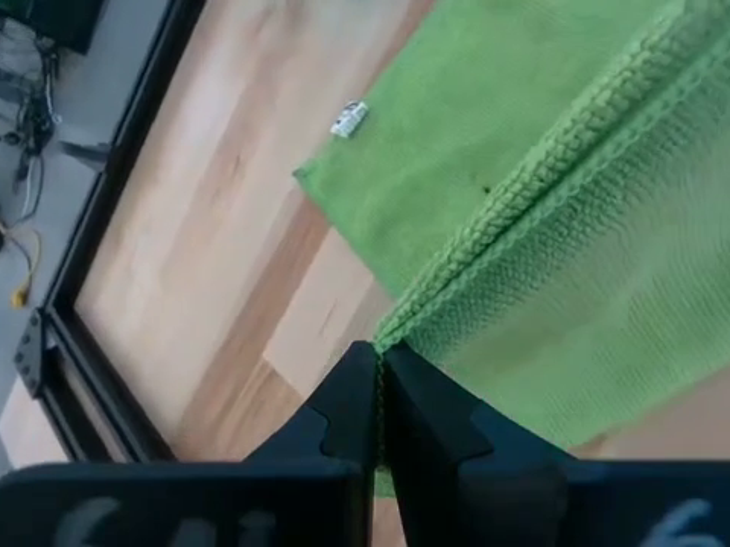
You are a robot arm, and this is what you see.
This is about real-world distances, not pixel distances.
(1) Length of the straight line joining the spot at pixel (613, 448) and the spot at pixel (93, 78)? A rough figure will do.
Solution: ~2.6m
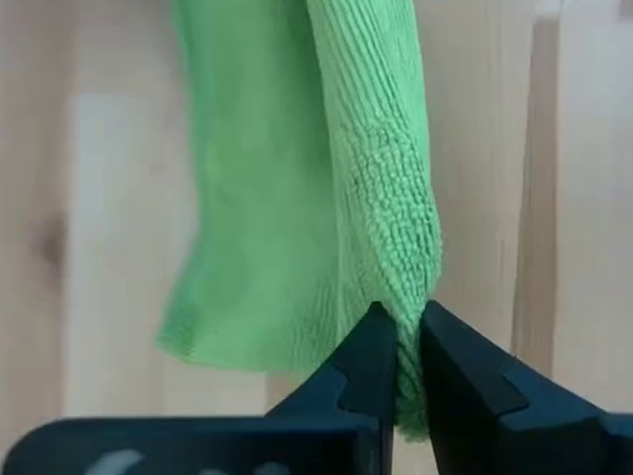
(2) Length of the straight line joining the spot at pixel (622, 323) and the spot at pixel (125, 314)? A rough figure will do.
Solution: ~0.2m
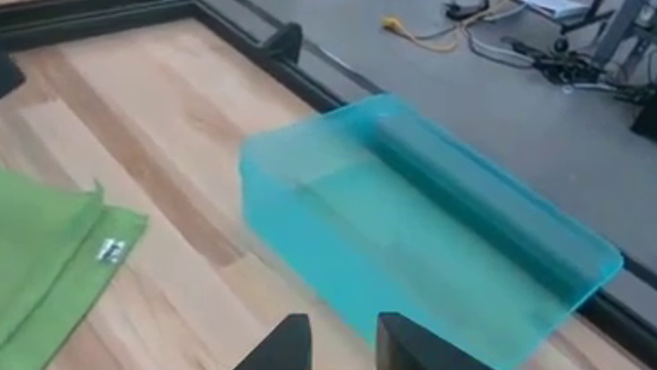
(3) Length of the straight line joining the spot at pixel (434, 43) and the spot at pixel (403, 105)? A rough figure will do.
Solution: ~2.5m
